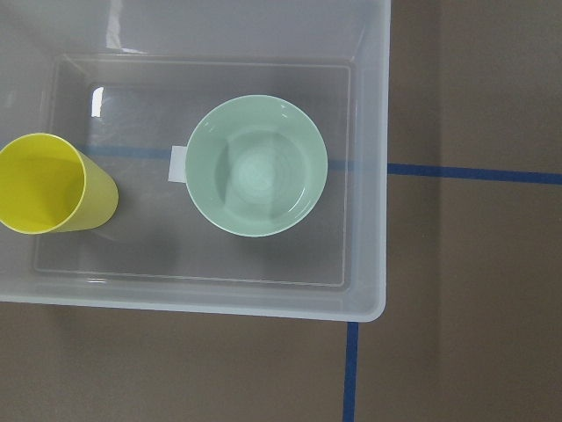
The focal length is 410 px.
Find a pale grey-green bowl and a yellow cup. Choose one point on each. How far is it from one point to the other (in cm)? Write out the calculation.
Pale grey-green bowl: pixel (258, 166), depth ≈ 38.7 cm
Yellow cup: pixel (49, 183), depth ≈ 36.5 cm
Difference across the image ≈ 18.6 cm
Depth difference = 38.7 - 36.5 = 2.2 cm
Total distance = sqrt(difference across the image^2 + depth difference^2) = sqrt(18.6^2 + 2.2^2) = 18.7 cm
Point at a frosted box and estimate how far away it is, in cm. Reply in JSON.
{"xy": [368, 264], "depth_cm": 30.8}
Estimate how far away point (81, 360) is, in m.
0.374
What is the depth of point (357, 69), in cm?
39.1
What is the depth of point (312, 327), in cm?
36.8
